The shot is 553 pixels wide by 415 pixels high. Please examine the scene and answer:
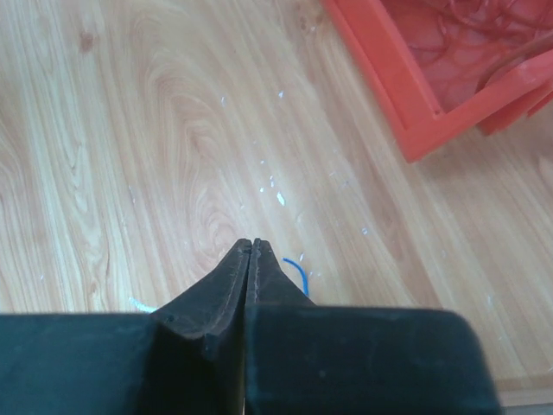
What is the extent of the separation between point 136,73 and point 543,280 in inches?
11.38

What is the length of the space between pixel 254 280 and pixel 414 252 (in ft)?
0.472

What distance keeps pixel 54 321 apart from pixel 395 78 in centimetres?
19.7

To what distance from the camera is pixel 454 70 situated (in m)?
0.228

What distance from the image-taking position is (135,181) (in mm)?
251

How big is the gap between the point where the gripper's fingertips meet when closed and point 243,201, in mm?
90

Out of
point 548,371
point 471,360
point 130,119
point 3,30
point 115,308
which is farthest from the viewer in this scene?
point 3,30

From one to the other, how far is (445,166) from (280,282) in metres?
0.163

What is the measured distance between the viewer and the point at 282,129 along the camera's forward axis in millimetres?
241

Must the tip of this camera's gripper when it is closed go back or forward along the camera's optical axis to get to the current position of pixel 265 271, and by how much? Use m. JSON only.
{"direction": "back", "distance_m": 0.043}

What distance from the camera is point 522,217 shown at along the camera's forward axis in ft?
0.686

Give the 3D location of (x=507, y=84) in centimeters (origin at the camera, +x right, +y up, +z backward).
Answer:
(9.3, 5.0, -15.1)

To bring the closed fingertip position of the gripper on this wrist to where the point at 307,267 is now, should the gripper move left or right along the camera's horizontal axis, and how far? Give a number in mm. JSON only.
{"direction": "right", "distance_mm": 29}

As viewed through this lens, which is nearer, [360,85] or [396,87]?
[396,87]

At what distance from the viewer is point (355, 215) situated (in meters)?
0.223

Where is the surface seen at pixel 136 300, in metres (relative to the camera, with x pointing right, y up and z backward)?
(-0.090, -0.060, -0.235)

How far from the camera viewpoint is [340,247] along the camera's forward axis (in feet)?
0.726

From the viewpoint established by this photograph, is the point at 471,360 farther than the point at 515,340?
No

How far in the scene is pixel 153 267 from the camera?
0.778ft

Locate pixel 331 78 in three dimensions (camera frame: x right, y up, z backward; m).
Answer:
(0.036, 0.084, -0.242)

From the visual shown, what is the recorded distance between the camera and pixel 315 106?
240mm

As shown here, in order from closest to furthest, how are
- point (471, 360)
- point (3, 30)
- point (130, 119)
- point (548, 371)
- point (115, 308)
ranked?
point (471, 360), point (548, 371), point (115, 308), point (130, 119), point (3, 30)

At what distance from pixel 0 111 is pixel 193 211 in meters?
0.186

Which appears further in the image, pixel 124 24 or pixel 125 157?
pixel 124 24

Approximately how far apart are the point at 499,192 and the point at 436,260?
53 millimetres

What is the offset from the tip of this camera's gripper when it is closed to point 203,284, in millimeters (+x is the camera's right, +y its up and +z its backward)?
(-8, -3, 53)

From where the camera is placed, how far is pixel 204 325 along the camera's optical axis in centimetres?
6.6
